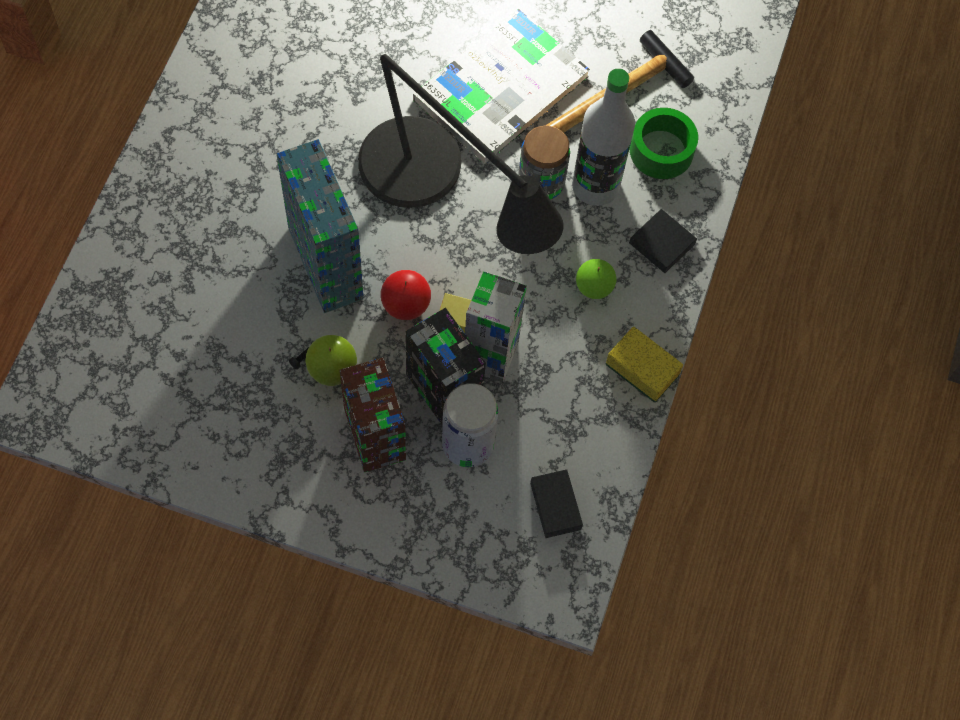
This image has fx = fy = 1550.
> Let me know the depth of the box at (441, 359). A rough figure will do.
215cm.
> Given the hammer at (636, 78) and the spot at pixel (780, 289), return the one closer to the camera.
The hammer at (636, 78).
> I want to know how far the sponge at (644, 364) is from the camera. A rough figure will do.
229cm.
